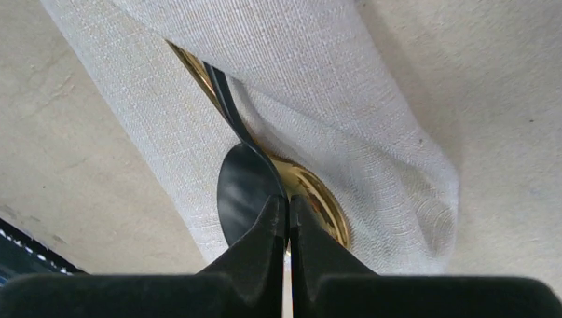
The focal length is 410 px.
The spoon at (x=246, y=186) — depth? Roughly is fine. 17cm
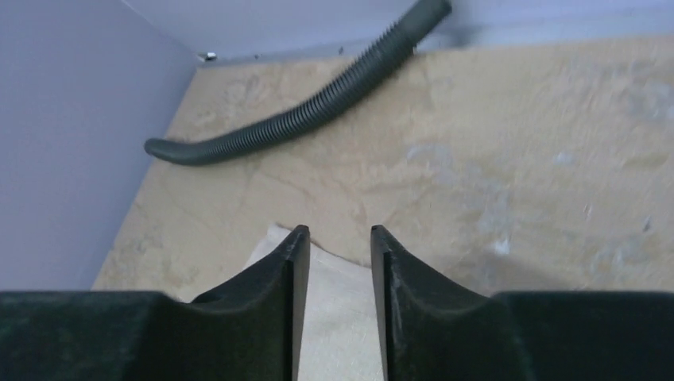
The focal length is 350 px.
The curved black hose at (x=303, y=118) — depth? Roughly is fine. 28cm
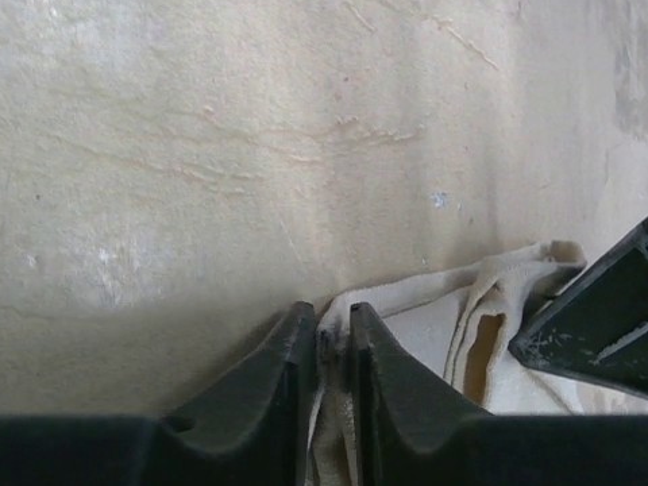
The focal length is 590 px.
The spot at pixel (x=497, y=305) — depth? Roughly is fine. 21cm
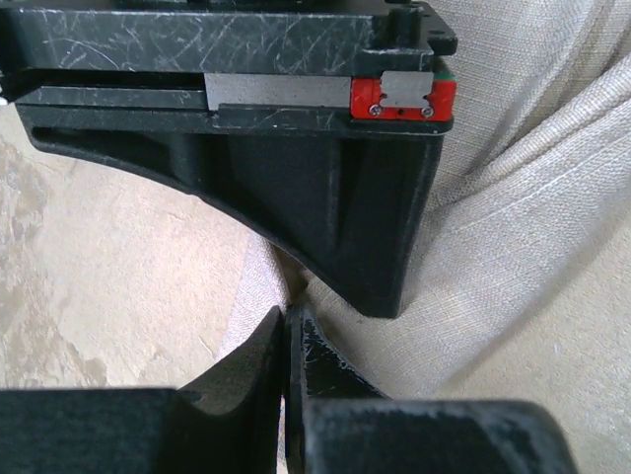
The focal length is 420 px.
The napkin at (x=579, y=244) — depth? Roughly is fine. 14cm
